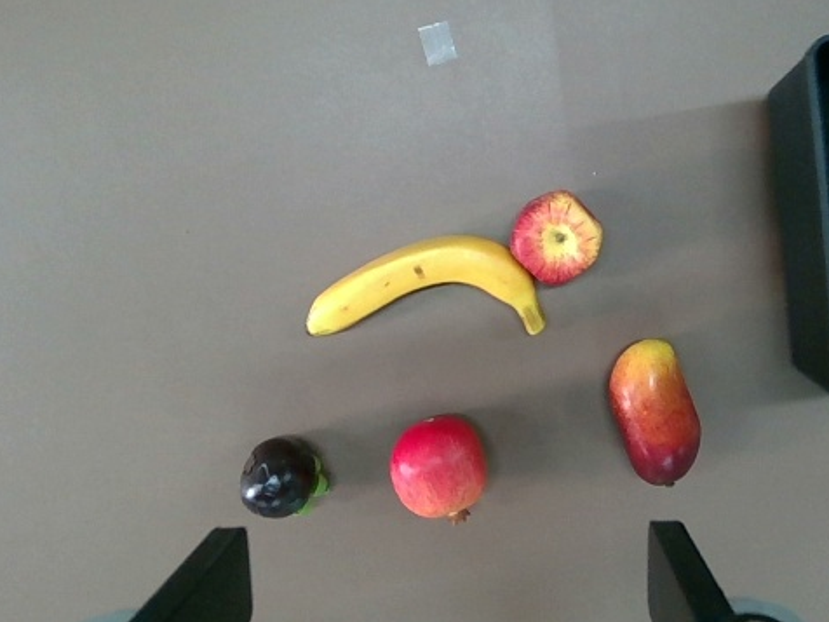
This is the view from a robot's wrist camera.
My fingers vs the apple at pixel <558, 236>: how far apart, left to right? Round it. Reply in plain English.
Centering the tool tip on the apple at pixel <558, 236> calls for a sideways translation of 0.05 meters right.
How much do I need to move up or down, in my own frame, to center the gripper on the apple at pixel <558, 236>? Round it. Reply in plain English.
For the arm to point straight at the apple at pixel <558, 236>, its up/down shift in the gripper's own frame is 0.07 meters up.
Where do I need to move, side to side and up and down, to be pointing at the banana? Round it. Reply in plain English.
Aiming the tool tip at the banana without moving forward requires 0.03 meters left and 0.05 meters up.
Would moving the gripper 0.63 meters in its pointing direction leave it still before the apple at pixel <558, 236>? Write 1 for yes and 0 for no.
0
If the end effector travels 0.2 meters straight along where it's pointed, does it stop short of the banana? Write 1 for yes and 0 for no.
1
